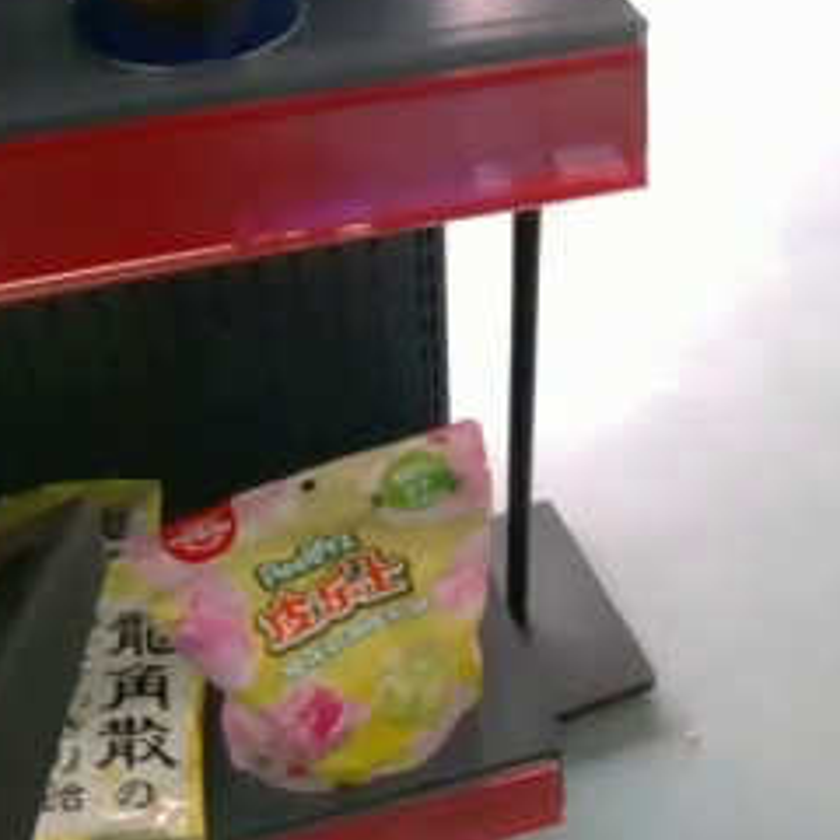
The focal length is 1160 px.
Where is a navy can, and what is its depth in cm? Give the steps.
Location: (180, 5)
Endpoints: (75, 7), (299, 7)
Size in pixels = 299 − 75 = 224 px
Real size ≈ 6.0 cm
Distance from the camera = focal length × real size ÷ size in pixels = 1160 × 6.0 ÷ 224 = 31.1 cm
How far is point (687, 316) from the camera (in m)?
1.680
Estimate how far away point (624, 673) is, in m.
1.314
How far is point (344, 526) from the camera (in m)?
0.547
